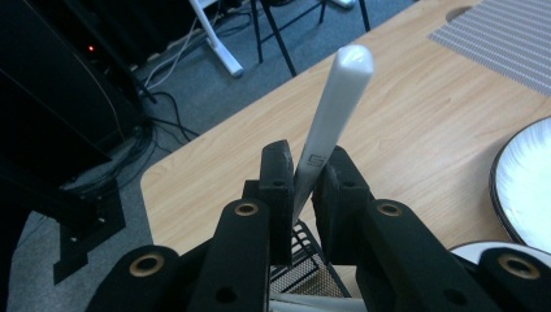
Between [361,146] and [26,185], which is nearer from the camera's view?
[361,146]

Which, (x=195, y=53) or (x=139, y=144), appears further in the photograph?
(x=195, y=53)

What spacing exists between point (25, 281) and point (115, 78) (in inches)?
38.28

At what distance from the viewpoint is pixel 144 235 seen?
1118 millimetres

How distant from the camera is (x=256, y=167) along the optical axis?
381 mm

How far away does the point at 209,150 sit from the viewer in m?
0.425

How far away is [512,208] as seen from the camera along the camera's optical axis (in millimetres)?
240

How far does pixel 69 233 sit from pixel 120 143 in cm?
45.8

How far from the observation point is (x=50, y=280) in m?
1.124

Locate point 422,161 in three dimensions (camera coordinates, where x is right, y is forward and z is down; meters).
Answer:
(0.164, 0.314, 0.006)

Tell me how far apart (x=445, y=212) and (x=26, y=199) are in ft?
4.213

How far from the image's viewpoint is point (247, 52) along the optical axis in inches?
64.80

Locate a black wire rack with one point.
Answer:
(306,256)

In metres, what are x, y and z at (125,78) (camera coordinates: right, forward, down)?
(-0.798, 1.491, -0.414)

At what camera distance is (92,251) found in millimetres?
1147

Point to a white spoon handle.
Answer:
(328, 128)

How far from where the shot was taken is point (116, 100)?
4.120ft

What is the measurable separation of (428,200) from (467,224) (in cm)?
3.9

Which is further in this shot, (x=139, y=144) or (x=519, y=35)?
(x=139, y=144)
